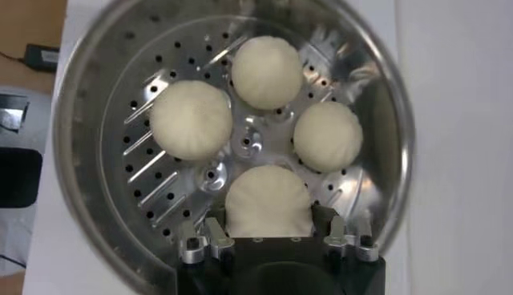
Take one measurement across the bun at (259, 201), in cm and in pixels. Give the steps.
Real span ≈ 7.7 cm
Endpoints: (225, 203), (310, 200)
Apparent span = √((310 - 225)² + (203 - 200)²) = 85 px
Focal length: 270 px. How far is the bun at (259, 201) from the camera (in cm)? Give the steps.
Distance = focal length × real span / apparent span = 270 × 7.7 / 85 = 24.5 cm
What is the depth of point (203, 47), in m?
0.28
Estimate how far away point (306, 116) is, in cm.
25.8
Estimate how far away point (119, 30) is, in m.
0.22
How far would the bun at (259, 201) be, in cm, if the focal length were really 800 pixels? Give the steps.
Distance = focal length × real span / apparent span = 800 × 7.7 / 85 = 72.5 cm
